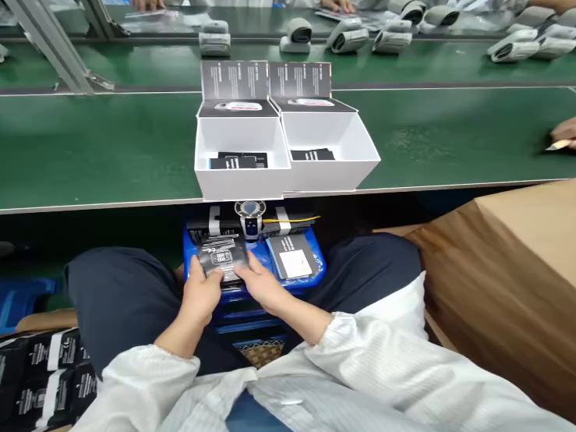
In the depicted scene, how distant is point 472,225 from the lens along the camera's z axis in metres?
0.389

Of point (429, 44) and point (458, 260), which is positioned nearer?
point (458, 260)

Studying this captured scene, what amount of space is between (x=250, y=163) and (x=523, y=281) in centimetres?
42.0

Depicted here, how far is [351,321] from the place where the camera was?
0.329m

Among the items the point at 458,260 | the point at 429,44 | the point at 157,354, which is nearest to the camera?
the point at 157,354

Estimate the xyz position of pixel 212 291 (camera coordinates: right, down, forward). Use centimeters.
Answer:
(-11.0, 14.6, 34.1)

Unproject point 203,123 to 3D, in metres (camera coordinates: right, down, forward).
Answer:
(-0.118, -0.170, 0.324)

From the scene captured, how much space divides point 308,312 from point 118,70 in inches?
37.27

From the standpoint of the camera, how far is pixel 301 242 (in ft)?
1.674

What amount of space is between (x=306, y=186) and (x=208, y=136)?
178mm

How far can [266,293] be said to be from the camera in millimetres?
355

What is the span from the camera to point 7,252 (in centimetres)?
76.8

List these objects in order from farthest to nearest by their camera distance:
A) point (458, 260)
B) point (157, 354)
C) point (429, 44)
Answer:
1. point (429, 44)
2. point (458, 260)
3. point (157, 354)

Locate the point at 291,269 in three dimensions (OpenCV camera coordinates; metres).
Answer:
(0.006, 0.134, 0.468)

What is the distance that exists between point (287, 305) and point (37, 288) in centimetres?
100.9

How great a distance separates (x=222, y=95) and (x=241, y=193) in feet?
0.814

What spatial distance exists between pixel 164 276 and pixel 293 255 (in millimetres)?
245

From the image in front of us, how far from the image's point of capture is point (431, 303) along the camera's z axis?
518mm

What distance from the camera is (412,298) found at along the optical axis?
405 mm

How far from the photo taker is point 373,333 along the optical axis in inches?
12.37

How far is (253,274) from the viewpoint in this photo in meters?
0.379
